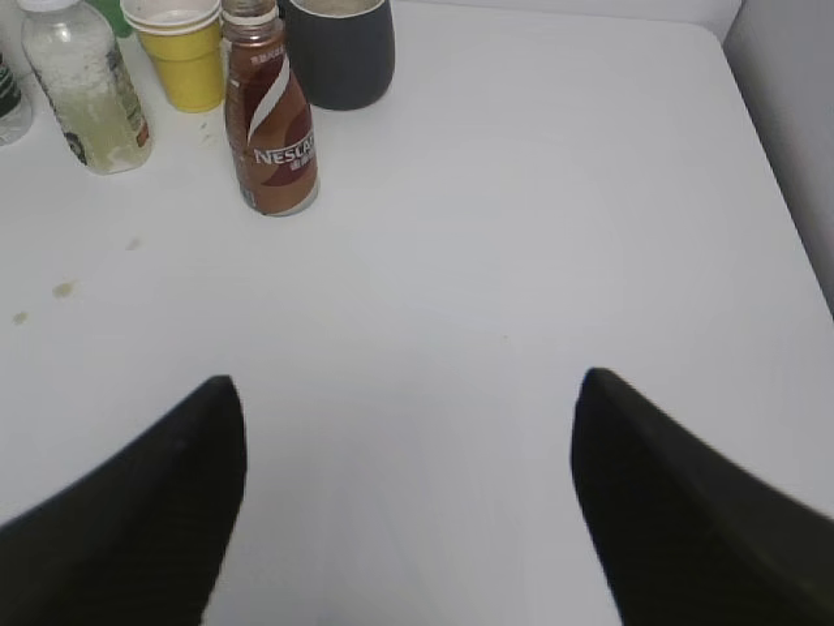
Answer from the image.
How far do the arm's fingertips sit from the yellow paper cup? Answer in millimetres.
435 mm.
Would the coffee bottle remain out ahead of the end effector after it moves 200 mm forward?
Yes.
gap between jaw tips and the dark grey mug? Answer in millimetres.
415 mm.
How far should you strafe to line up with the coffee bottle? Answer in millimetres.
82 mm left.
